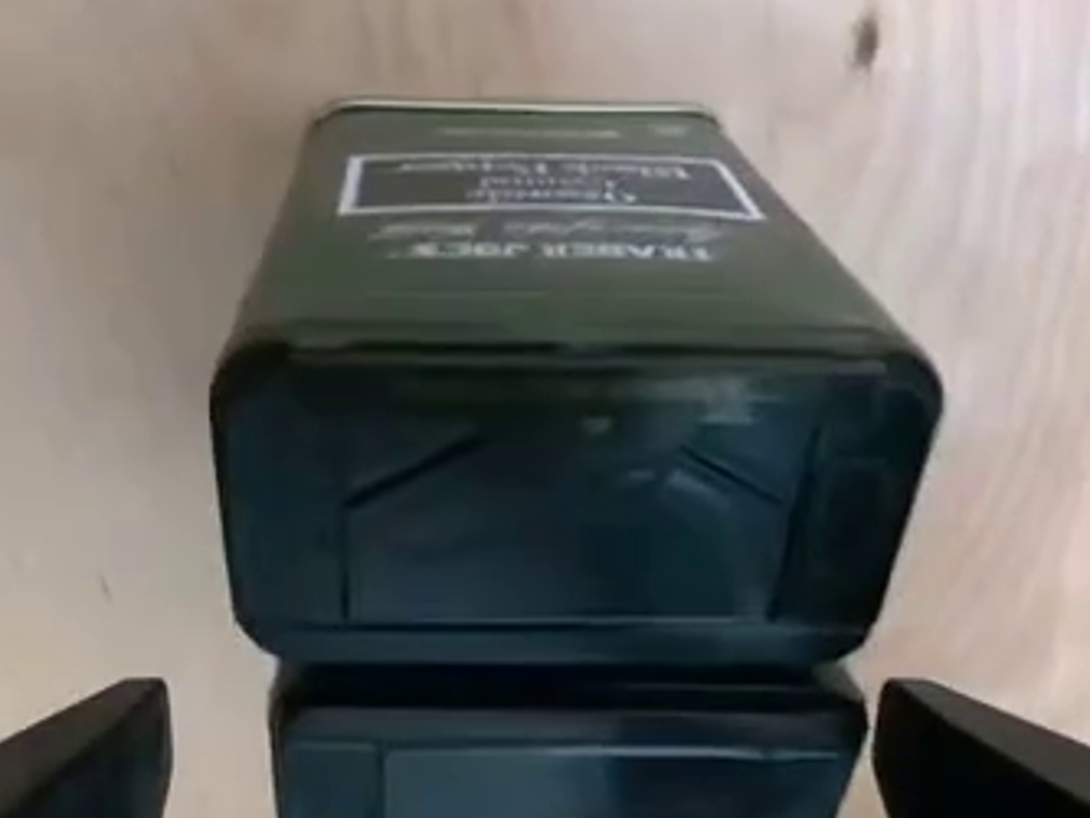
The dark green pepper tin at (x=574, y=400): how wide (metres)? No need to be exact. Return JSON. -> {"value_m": 0.05}
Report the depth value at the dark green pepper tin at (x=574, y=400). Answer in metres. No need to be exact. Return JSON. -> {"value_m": 0.08}
